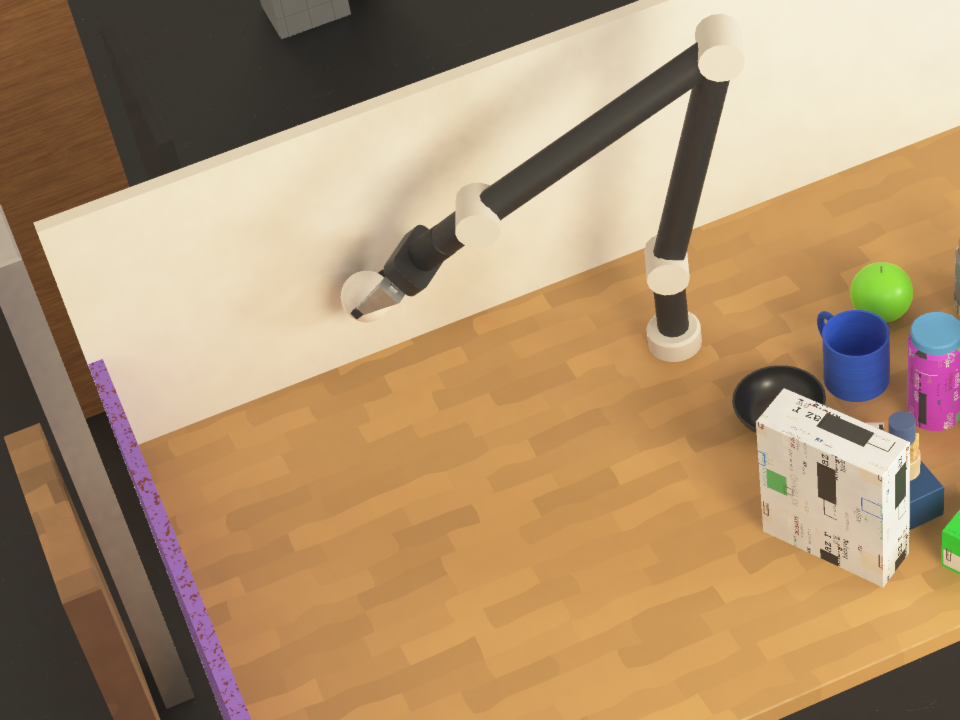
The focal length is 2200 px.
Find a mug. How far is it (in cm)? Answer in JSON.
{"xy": [855, 354], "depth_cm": 283.8}
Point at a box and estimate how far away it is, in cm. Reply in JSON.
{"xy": [834, 486], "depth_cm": 250.7}
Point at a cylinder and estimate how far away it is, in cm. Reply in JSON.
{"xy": [902, 425], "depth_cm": 256.9}
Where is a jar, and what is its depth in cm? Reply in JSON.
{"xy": [934, 371], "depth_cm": 265.1}
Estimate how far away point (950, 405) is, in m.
2.698
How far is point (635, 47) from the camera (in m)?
2.793
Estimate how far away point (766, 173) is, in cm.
303.3
